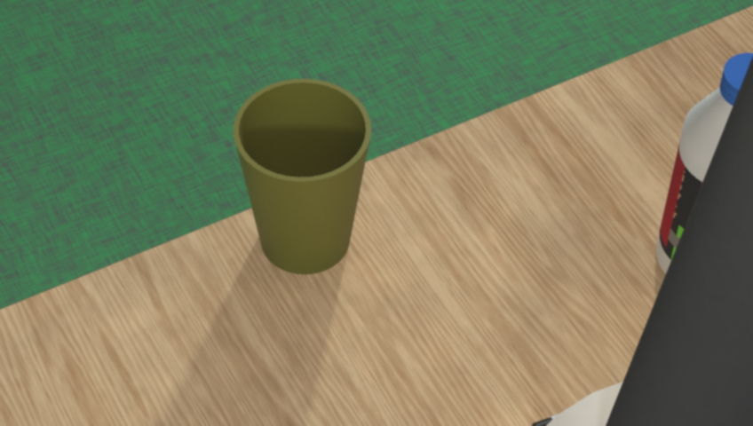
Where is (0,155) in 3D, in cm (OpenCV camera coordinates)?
(-46.8, -7.1, 218.2)

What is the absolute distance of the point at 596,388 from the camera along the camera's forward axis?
98.0 centimetres

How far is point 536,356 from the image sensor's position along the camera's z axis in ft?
3.258

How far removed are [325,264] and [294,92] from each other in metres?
0.104

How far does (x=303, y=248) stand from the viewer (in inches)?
39.46

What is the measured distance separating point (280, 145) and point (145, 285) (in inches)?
4.47

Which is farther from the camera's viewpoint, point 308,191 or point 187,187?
point 187,187

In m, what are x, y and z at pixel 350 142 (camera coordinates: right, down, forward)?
(-0.015, -0.040, 1.001)

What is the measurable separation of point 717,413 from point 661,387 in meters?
0.025

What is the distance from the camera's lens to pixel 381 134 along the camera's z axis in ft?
7.263

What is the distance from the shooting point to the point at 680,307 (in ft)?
2.258

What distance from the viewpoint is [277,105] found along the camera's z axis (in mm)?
996

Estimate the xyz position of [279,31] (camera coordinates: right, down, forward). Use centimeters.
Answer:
(-12.9, -24.1, 232.6)

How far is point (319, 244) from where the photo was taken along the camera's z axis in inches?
39.41

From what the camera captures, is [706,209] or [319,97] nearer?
[706,209]

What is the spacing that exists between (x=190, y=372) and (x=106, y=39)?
1390 mm

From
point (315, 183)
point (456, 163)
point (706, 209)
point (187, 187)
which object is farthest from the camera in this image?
point (187, 187)

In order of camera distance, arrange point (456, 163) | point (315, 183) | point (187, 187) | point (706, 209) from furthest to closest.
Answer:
point (187, 187) → point (456, 163) → point (315, 183) → point (706, 209)

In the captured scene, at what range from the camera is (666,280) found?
2.305ft

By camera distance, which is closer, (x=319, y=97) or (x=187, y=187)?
(x=319, y=97)

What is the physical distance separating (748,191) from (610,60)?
1.692m

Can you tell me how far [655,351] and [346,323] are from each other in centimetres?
31.9

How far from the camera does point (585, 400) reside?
81.5cm
